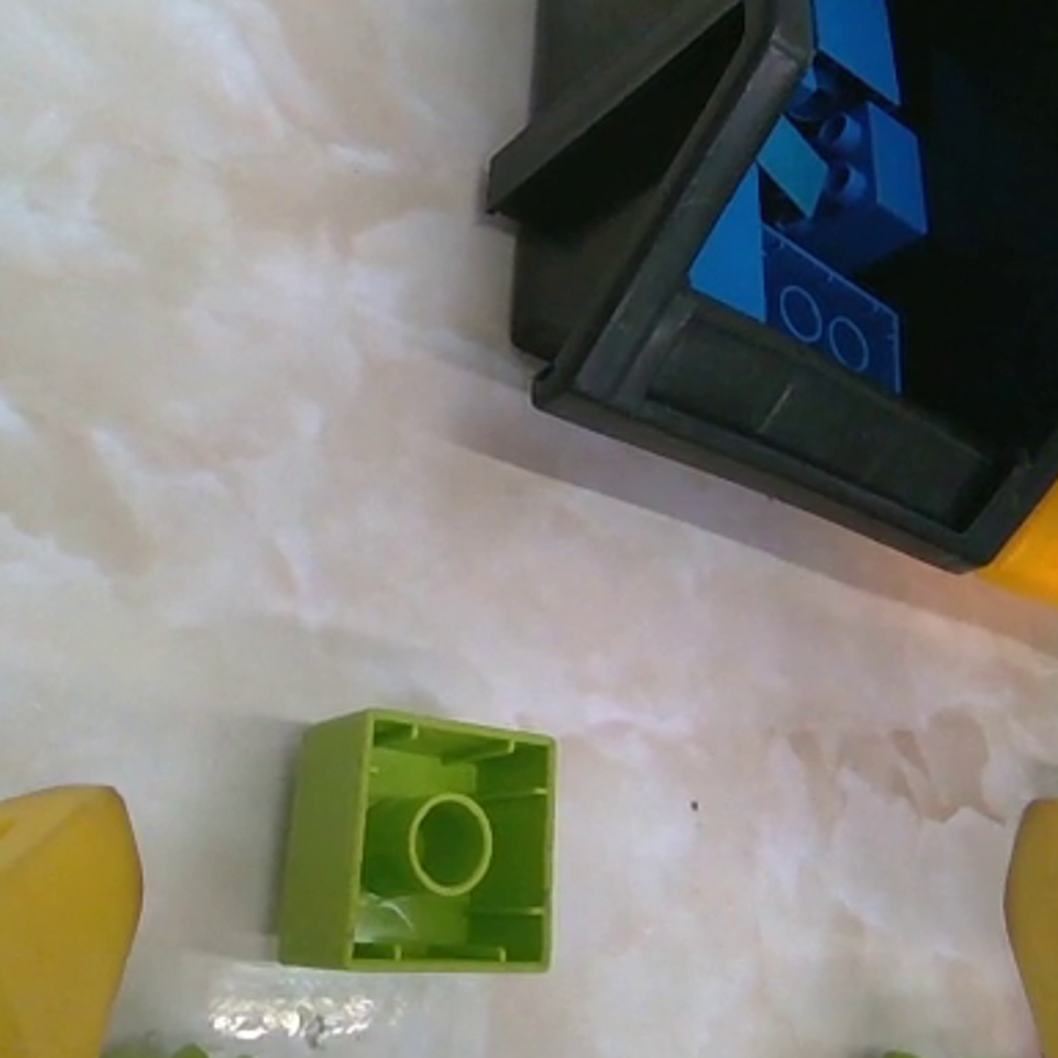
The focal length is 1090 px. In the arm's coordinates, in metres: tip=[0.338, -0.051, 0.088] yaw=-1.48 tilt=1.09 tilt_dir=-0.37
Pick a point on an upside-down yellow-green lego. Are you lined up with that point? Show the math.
Upside-down yellow-green lego: pixel (419, 839)
Where the gripper would land, going straight down: (216, 895)
Offset right in the image ≈ 0.023 m
Offset up in the image ≈ 0.007 m
Image right, in the arm's axes = (cos(yaw), sin(yaw)) = (cos(-1.48), sin(-1.48)) = (0.091, -0.996)
Image up, in the arm's axes = (-sin(yaw), cos(yaw)) = (0.996, 0.091)
Move = offset right × image right + offset up × image up = 0.023 × (0.091, -0.996) + 0.007 × (0.996, 0.091) = (0.009, -0.022) m
New position = tip + move = (0.338, -0.051) + (0.009, -0.022) = (0.347, -0.073) m
Length of the move = √(0.009² + (-0.022)²) = 0.024 m
Lined up (within 0.02 m)? 0.024 ≥ 0.02, so no
